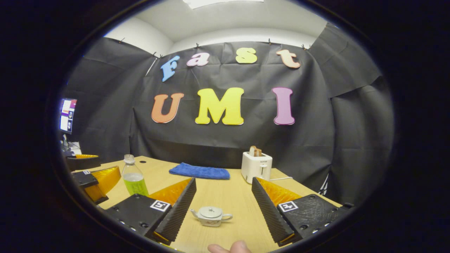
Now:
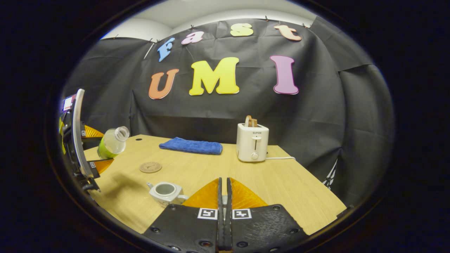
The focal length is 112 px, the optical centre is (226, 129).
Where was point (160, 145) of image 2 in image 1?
[170, 171]
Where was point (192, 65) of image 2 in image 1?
[199, 92]
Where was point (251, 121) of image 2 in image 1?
[256, 151]
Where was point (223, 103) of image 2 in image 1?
[229, 133]
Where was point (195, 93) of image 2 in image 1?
[201, 122]
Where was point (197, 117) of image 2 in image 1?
[204, 145]
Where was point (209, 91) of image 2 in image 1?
[215, 121]
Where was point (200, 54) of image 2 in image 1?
[206, 80]
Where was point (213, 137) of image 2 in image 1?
[219, 164]
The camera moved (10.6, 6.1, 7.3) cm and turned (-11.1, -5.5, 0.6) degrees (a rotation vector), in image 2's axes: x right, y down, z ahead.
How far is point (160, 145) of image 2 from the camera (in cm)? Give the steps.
In image 1: (170, 171)
Lens distortion: too large to triangulate
Depth by eye ~ 54.7 cm
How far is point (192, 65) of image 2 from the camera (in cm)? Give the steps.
In image 1: (199, 92)
Lens distortion: too large to triangulate
Depth by eye ~ 69.1 cm
